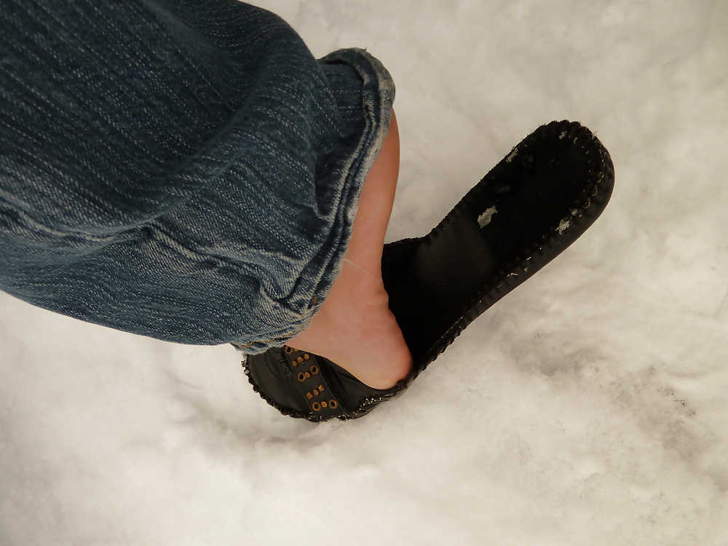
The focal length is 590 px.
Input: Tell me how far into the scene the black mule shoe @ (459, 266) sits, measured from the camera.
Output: Its depth is about 362 millimetres.
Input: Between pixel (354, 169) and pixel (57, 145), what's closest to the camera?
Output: I'd say pixel (57, 145).
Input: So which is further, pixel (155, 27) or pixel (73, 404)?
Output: That's pixel (73, 404).
